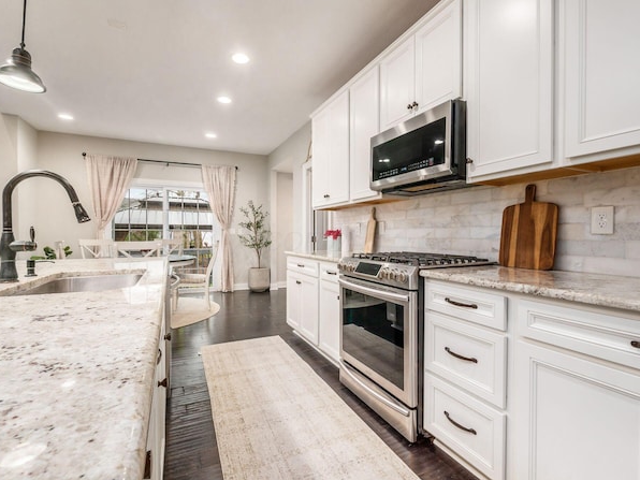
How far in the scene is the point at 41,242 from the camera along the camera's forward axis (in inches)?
186

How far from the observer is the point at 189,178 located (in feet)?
18.7

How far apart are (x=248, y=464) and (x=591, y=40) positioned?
2404 millimetres

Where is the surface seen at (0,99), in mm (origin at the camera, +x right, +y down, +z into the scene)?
(-3716, -1634, 3628)

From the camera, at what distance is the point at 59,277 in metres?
1.52

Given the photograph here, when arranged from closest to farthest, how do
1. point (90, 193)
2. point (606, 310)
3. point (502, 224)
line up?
point (606, 310), point (502, 224), point (90, 193)

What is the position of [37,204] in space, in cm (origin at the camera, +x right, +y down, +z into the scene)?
(-426, -53, 471)

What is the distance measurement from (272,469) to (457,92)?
221 centimetres

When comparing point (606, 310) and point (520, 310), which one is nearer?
point (606, 310)

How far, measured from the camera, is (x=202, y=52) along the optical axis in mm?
2755

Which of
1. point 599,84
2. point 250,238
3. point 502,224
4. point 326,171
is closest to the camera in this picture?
point 599,84

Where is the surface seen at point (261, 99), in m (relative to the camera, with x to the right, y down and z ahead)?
(-0.69, -1.64, 3.71)

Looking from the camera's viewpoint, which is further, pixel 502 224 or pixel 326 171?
pixel 326 171

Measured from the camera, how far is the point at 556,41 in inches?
55.3

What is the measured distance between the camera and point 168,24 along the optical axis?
2409 mm

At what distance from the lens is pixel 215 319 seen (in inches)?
159

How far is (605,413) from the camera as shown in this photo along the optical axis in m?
1.05

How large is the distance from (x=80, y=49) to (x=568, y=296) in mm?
3809

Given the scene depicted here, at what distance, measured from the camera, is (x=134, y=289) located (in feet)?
3.77

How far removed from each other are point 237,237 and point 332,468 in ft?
16.3

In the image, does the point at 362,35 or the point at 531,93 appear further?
the point at 362,35

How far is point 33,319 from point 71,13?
2643mm

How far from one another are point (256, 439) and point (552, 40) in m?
2.42
